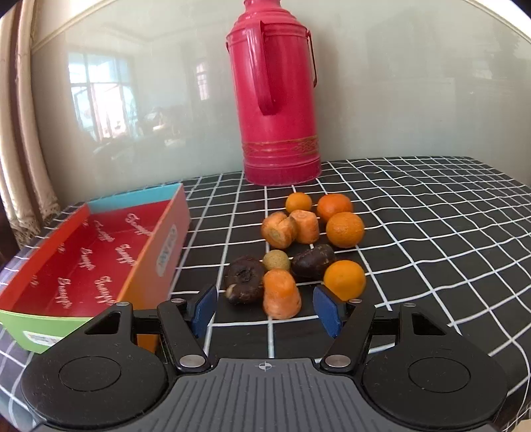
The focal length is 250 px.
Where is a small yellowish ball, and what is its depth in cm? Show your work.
Location: (276, 260)
Edge pixels: (263, 259), (289, 260)
Apparent size = √((289 − 263)² + (260 − 259)²) = 26 px
Physical size ≈ 2.2 cm
Distance from the camera = focal length × physical size / apparent size = 250 × 2.2 / 26 = 21.2 cm
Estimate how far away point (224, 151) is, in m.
0.522
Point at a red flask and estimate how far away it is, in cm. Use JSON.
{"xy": [277, 100], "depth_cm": 34.4}
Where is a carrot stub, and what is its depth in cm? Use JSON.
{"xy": [282, 294], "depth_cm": 16.7}
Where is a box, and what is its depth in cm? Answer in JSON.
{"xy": [100, 256], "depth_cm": 27.1}
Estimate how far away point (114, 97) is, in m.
0.447
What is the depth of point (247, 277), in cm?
18.9
